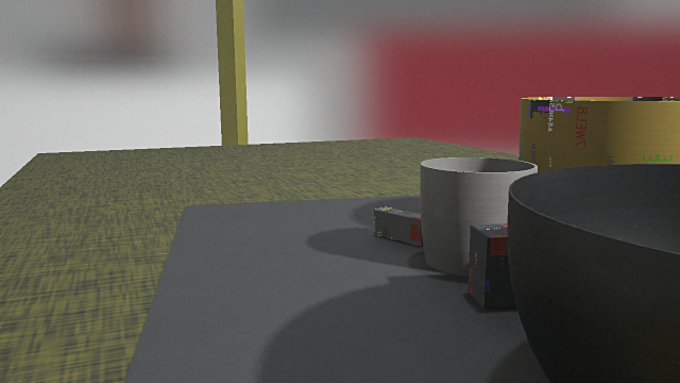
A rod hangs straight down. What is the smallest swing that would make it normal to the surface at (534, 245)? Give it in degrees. 89
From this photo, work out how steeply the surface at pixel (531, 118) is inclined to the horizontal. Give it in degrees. 90
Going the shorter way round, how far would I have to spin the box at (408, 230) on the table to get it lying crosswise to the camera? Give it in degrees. 47
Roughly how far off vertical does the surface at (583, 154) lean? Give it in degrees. 2
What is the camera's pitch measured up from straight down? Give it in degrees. 79
